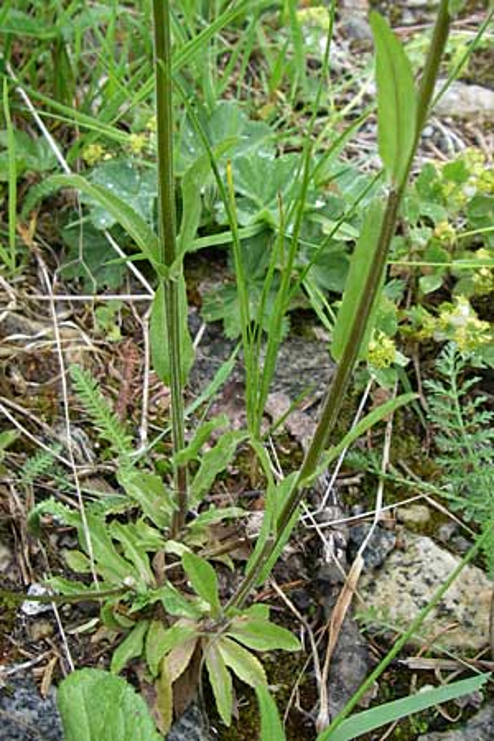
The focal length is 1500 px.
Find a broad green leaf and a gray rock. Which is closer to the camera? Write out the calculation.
Broad green leaf: pixel (394, 101), depth ~ 47.3 cm
Gray rock: pixel (348, 666), depth ~ 66.9 cm
Compare the depths: 47.3 < 66.9
Closer: broad green leaf
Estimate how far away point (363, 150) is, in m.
0.869
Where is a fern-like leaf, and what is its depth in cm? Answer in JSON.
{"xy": [101, 412], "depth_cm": 69.6}
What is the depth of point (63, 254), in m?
0.795
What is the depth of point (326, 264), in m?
0.786
